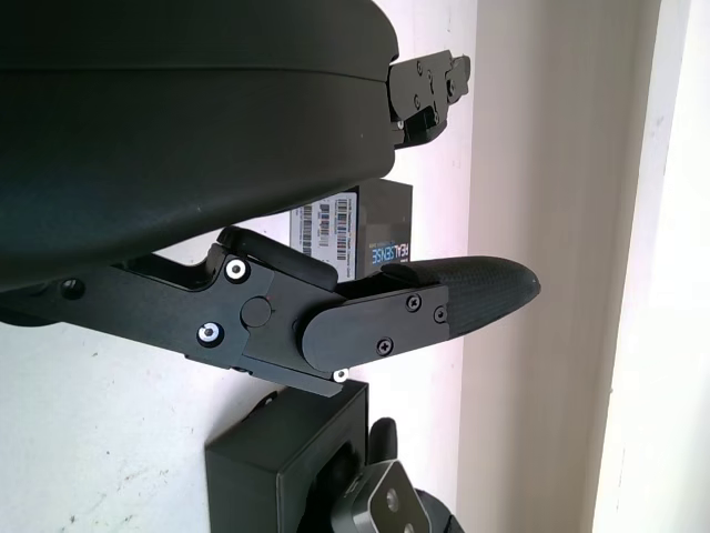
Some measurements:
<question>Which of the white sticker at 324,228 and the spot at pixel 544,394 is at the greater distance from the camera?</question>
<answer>the spot at pixel 544,394</answer>
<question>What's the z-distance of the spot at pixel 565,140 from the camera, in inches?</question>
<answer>12.2 inches</answer>
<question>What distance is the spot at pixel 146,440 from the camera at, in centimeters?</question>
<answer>10.7 centimeters</answer>
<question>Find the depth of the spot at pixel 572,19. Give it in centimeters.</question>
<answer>29.6 centimeters</answer>
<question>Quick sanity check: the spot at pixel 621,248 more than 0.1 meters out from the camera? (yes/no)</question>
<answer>yes</answer>
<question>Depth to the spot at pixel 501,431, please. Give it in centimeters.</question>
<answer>37.1 centimeters</answer>
